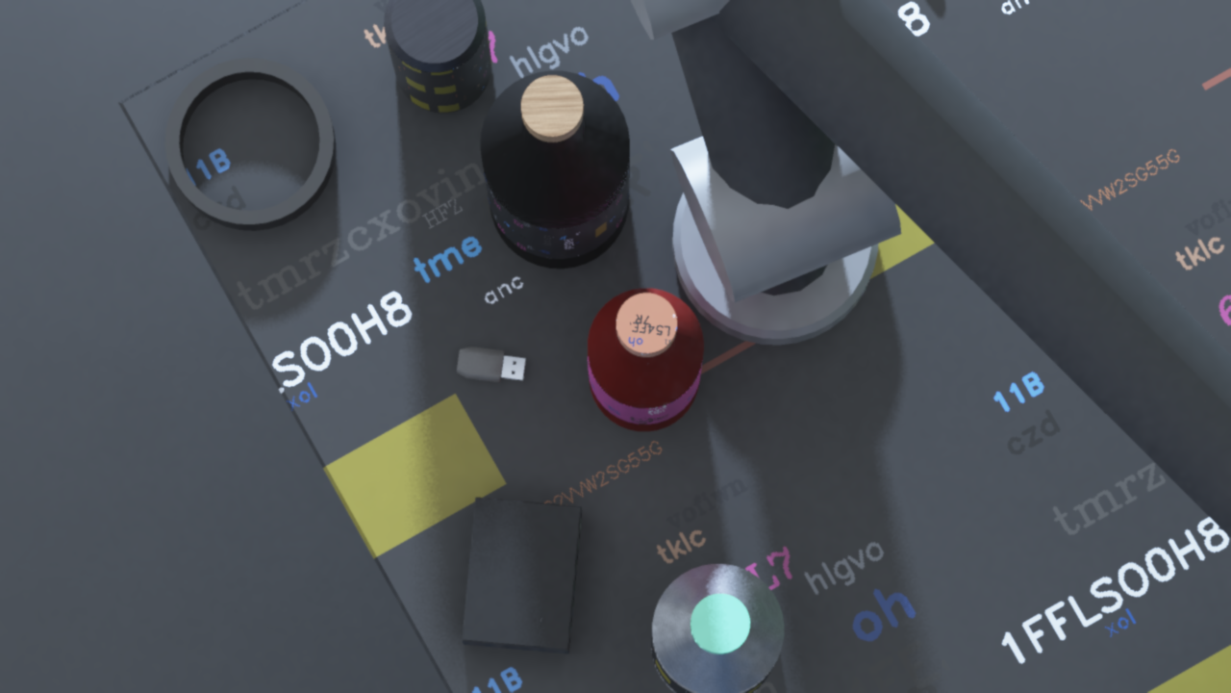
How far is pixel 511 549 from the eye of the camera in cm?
263.5

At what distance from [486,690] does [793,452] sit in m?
0.210

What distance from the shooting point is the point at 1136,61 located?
2.701 metres

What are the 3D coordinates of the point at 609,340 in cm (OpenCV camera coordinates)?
(-0.3, -0.3, 251.2)

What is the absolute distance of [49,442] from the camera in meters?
3.448

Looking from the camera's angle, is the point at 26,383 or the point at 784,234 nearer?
the point at 784,234

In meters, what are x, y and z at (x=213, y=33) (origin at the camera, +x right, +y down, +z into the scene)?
(-0.283, -0.220, 3.483)

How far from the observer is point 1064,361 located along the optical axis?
2410 millimetres

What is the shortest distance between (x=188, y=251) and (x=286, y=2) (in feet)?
0.621

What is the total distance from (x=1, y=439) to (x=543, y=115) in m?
1.140

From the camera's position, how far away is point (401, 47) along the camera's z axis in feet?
8.419

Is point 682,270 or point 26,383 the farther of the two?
point 26,383

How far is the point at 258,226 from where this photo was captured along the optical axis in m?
2.676

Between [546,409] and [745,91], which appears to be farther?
[546,409]

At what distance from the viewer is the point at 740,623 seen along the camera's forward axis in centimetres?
250.1

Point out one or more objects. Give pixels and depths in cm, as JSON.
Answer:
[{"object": "can", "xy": [439, 51], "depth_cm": 256.6}]

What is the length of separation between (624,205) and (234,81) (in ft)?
0.777

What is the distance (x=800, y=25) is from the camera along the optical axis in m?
2.323
